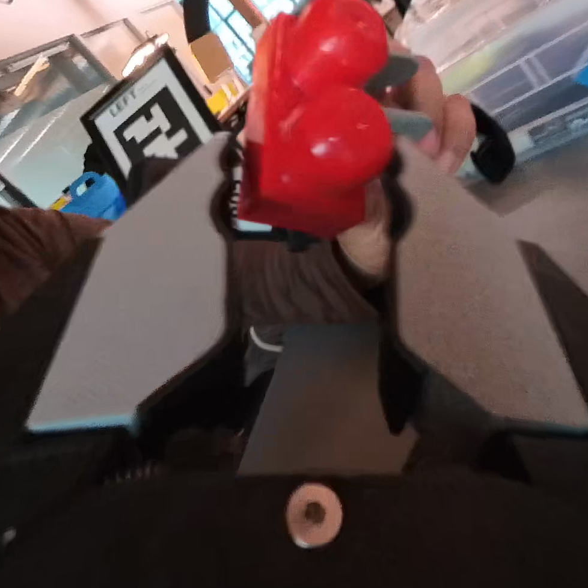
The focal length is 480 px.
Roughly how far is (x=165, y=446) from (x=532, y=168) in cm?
35.4

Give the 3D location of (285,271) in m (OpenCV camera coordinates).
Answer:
(-0.006, -0.022, 0.388)

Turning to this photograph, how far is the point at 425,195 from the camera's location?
102mm

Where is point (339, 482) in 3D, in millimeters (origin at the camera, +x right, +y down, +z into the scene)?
(5, 19, 59)

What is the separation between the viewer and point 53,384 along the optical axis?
0.236 ft

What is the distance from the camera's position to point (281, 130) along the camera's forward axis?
11.7 centimetres

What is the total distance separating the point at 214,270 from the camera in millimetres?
88

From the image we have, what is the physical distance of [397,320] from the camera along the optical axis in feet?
0.259

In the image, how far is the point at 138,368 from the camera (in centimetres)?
7.4

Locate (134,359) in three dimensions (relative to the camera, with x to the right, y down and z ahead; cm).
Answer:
(-2.3, 0.8, 7.5)

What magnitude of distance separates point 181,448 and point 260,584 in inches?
0.72

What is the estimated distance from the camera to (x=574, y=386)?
7.0 cm

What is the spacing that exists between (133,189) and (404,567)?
240 millimetres

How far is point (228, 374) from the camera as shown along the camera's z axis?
2.99 inches

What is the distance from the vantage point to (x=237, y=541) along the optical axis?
0.180ft
